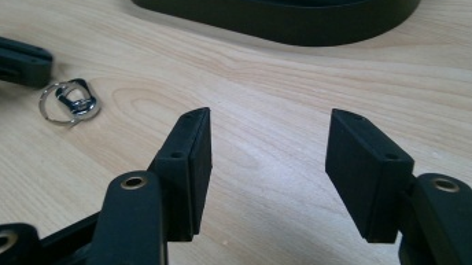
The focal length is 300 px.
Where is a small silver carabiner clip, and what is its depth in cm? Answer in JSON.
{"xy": [81, 109], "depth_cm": 19.9}
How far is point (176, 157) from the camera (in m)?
0.076
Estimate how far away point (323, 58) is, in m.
0.199
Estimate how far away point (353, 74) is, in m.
0.185
